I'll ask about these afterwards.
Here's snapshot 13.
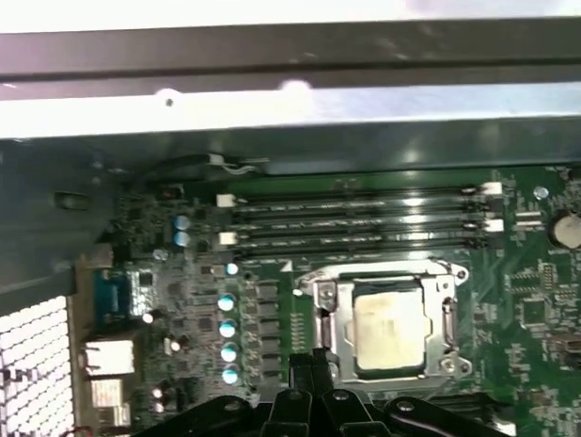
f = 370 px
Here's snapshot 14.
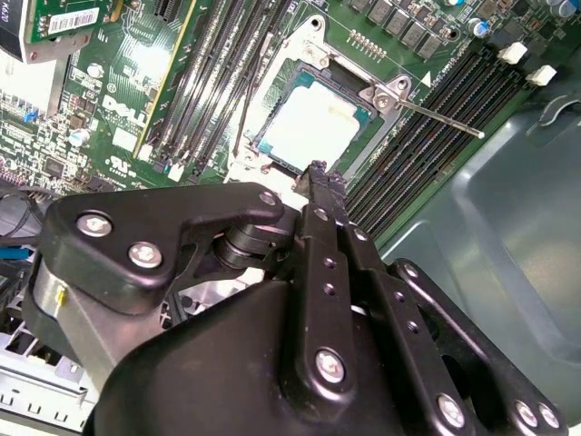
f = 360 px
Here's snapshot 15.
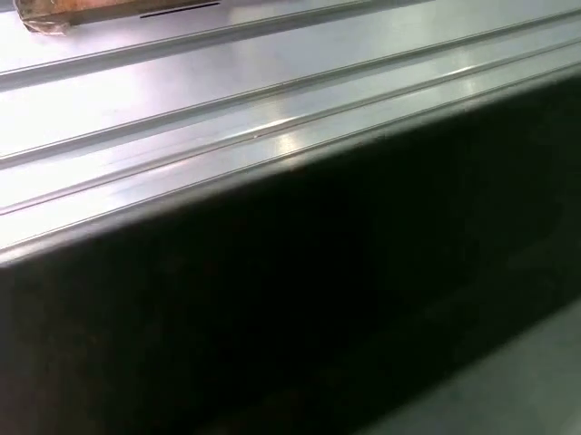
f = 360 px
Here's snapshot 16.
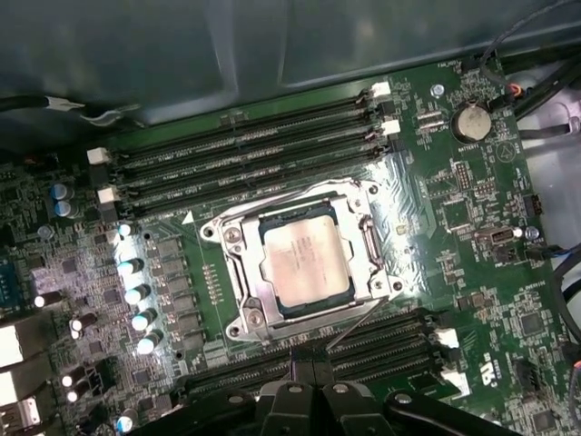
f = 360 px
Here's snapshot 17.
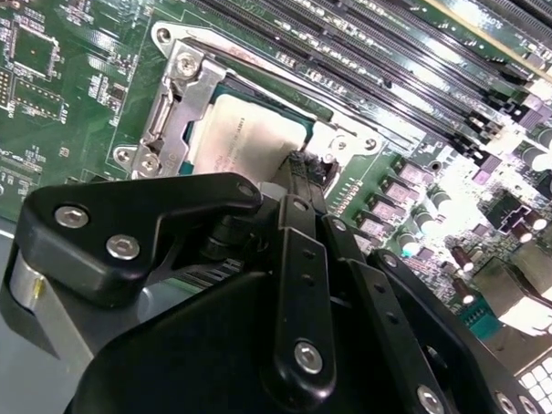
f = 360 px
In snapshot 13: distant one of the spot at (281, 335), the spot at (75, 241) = spot at (281, 335)
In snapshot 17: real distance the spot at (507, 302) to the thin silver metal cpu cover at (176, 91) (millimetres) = 174
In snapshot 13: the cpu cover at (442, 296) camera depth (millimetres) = 216
